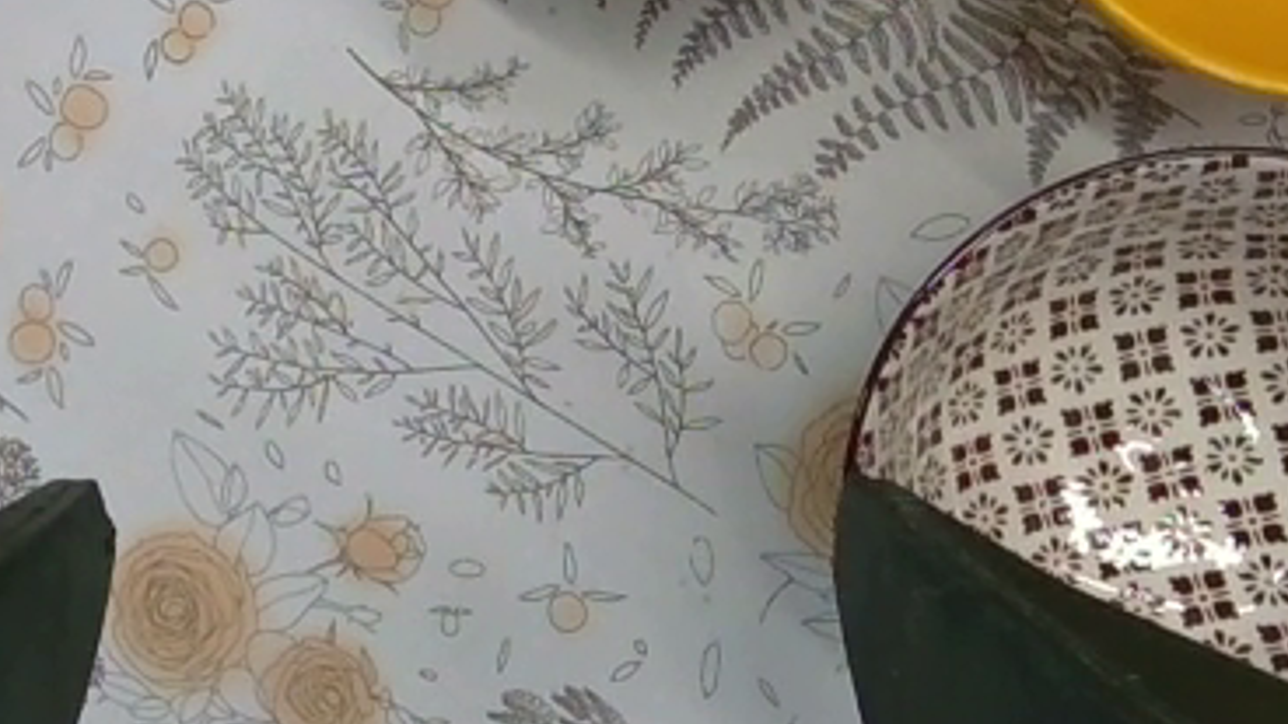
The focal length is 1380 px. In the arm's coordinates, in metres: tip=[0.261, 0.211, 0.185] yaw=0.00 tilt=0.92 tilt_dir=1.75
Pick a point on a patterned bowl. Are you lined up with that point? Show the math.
Patterned bowl: at (1244, 389)
Going straight down, the gripper lands at: (649, 440)
Error right in the picture: about 0.117 m
Error up in the picture: about 0.012 m
Picture right, in the arm's axes = (cos(yaw), sin(yaw)) = (cos(0.00), sin(0.00)) = (1.000, 0.000)
Picture up, in the arm's axes = (-sin(yaw), cos(yaw)) = (0.000, 1.000)
Move = error right * picture right + error up * picture up = 0.117 * (1.000, 0.000) + 0.012 * (0.000, 1.000) = (0.117, 0.012) m
Target = tip + move = (0.261, 0.211) + (0.117, 0.012) = (0.378, 0.223) m
Distance to move = sqrt(0.117^2 + 0.012^2) = 0.118 m
Lined up (within 0.02 m)? 0.118 >= 0.02, so no
